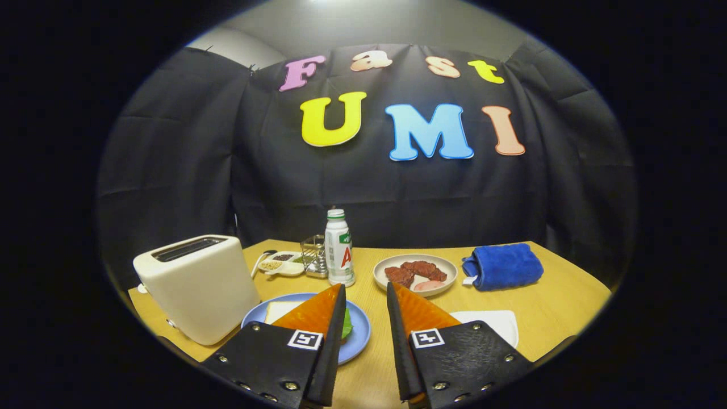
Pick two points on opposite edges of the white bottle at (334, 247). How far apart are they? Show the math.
True span ≈ 6.2 cm
Edge pixels: (324, 249), (352, 246)
Span in the image = √((352 - 324)² + (249 - 246)²) = 28 px
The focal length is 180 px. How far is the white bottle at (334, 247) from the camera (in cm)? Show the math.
Depth = focal length × true span / span in the image = 180 × 6.2 / 28 = 39.9 cm
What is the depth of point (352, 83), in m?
0.669
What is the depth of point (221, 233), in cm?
71.5
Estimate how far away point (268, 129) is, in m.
0.728
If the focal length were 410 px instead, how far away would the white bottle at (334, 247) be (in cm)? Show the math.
Depth = focal length × true span / span in the image = 410 × 6.2 / 28 = 90.8 cm
